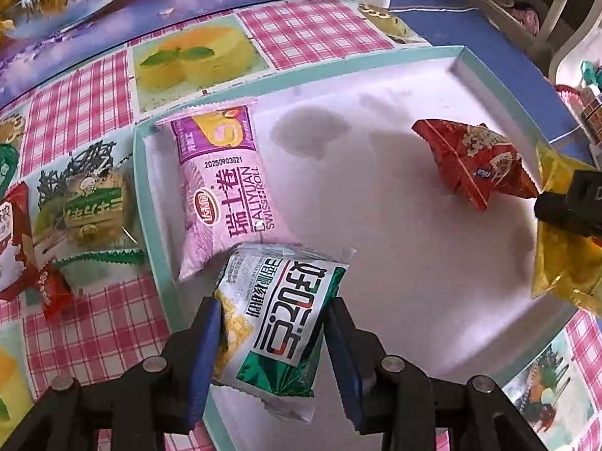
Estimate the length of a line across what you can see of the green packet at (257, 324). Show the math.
Real size ~ 3.7 cm
Edges: (223, 316), (322, 339)
Size in the image = sqrt((322 - 223)**2 + (339 - 316)**2) = 102 px
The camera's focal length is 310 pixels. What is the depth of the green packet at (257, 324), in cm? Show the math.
Distance = focal length * real size / size in the image = 310 * 3.7 / 102 = 11.2 cm
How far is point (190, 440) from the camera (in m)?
0.14
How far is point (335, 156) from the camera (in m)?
0.20
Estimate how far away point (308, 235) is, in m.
0.18
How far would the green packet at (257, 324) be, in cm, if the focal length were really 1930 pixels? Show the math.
Distance = focal length * real size / size in the image = 1930 * 3.7 / 102 = 70.0 cm
